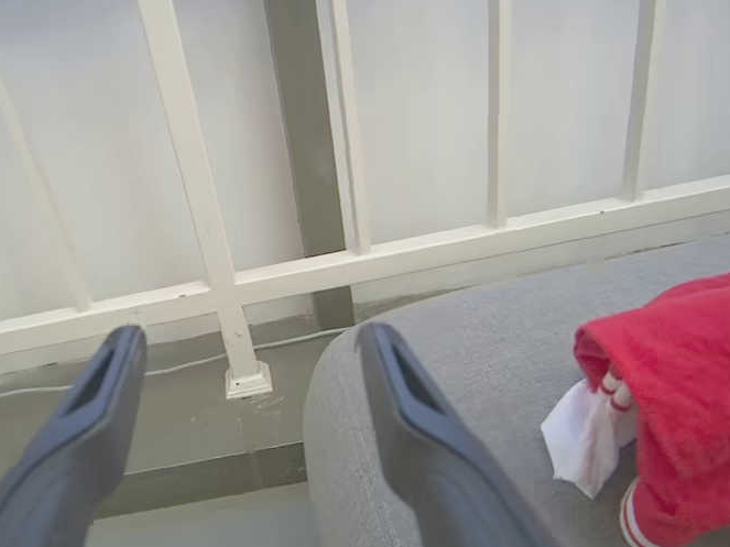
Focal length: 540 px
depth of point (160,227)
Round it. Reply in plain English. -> Roughly 93 cm.
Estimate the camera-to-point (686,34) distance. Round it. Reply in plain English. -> Somewhere near 90 cm.
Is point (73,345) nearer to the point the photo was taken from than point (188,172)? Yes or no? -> No.
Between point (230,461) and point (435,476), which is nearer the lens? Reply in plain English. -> Point (435,476), it seems.
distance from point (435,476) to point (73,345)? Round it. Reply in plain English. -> Close to 102 cm.
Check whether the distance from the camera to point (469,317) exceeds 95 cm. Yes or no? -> No.
